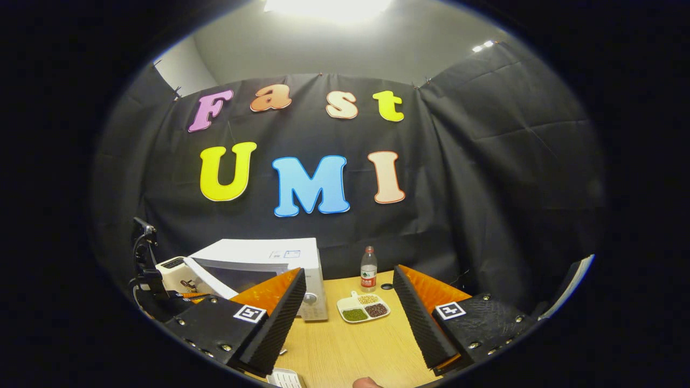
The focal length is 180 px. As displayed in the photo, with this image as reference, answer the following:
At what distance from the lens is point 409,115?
0.904 metres

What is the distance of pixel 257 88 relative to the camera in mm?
729

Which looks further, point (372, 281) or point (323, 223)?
point (323, 223)

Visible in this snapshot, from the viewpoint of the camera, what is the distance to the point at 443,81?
2.323ft

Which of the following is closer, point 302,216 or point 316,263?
point 316,263

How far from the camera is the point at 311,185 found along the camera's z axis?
754 millimetres

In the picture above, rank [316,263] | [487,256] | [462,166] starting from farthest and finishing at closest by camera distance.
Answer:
[462,166] > [487,256] > [316,263]

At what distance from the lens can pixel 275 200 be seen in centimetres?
71.1

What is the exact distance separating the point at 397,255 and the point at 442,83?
1.185m

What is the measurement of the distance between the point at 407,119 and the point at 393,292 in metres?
1.029

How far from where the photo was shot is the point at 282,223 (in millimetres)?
710

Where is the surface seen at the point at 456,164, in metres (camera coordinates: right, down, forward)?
(0.575, -0.201, 0.769)

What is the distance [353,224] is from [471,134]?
0.791 metres

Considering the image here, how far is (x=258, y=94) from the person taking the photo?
727 millimetres

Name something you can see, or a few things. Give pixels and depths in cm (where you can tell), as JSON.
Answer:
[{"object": "white divided dish", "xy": [364, 308], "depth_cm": 45.2}, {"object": "clear plastic bottle", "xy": [368, 269]}, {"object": "pale wooden table", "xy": [345, 345]}]

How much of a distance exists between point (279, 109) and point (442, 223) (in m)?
1.119

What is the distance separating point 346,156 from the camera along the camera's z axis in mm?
802

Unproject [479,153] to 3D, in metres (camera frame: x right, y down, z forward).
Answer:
(0.640, -0.241, 0.635)
